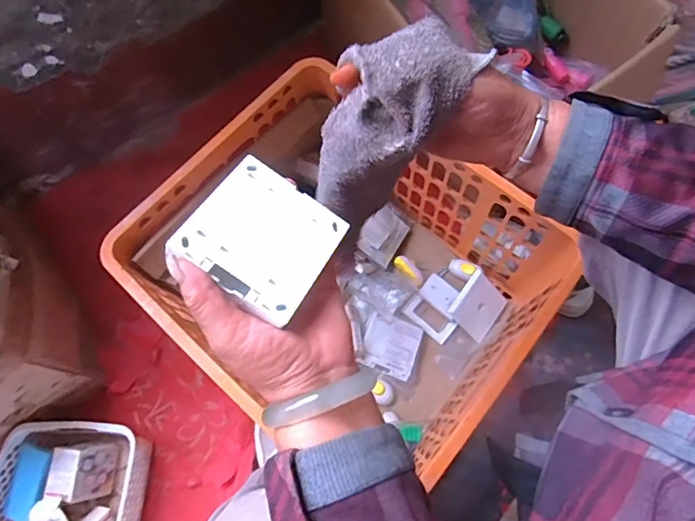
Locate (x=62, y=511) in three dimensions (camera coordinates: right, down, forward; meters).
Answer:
(-0.380, 0.332, 0.704)

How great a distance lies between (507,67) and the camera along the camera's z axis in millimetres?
737

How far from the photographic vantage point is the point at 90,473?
729 mm

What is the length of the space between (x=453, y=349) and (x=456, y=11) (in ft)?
1.799

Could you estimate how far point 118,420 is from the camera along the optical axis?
82.0cm

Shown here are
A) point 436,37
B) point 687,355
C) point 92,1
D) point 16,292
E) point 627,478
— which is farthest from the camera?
point 92,1

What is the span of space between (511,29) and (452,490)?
29.92 inches

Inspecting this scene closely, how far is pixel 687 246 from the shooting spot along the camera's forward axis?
1.072ft

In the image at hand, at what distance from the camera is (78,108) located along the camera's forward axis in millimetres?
857

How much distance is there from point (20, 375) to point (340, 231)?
0.565 meters

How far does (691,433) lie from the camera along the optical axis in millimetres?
233

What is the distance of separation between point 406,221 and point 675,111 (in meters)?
0.524

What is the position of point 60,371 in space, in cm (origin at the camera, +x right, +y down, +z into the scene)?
(-39.9, 15.0, 71.5)

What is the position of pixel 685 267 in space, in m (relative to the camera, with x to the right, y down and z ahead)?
(0.245, 0.004, 0.341)

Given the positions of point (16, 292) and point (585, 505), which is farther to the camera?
point (16, 292)

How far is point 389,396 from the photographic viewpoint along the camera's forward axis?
76.7 cm

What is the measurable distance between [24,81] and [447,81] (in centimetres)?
75.1

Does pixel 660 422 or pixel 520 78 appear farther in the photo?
pixel 520 78

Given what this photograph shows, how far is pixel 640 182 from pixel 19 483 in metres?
0.871

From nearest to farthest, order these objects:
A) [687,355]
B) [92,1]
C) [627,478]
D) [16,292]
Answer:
[627,478] → [687,355] → [16,292] → [92,1]

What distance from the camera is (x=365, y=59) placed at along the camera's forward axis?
0.965ft

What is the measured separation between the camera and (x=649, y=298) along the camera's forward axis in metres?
0.410

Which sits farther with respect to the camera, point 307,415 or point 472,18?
point 472,18
